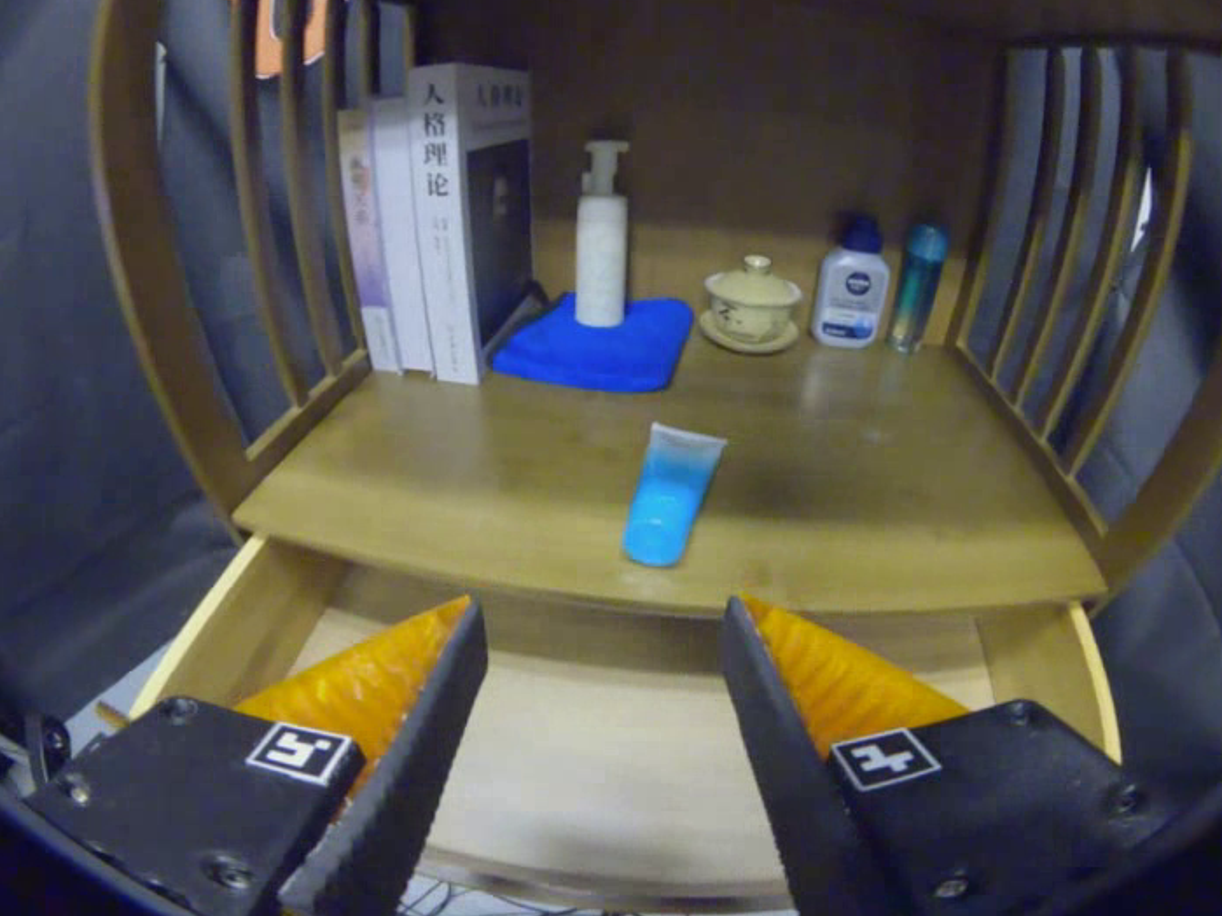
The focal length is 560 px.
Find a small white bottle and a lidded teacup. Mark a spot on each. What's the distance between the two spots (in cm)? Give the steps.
Small white bottle: at (852, 296), depth ≈ 47.0 cm
Lidded teacup: at (752, 305), depth ≈ 44.0 cm
Offset across the image ≈ 10.3 cm
Depth offset = 47.0 - 44.0 = 3.0 cm
Total distance = √(offset across the image² + depth offset²) = √(10.3² + 3.0²) = 10.7 cm
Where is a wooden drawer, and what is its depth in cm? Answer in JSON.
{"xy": [236, 623], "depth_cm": 24.2}
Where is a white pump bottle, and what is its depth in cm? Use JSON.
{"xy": [602, 238], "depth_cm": 46.6}
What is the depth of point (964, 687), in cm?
26.9
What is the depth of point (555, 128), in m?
0.455
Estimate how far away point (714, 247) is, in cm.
50.3
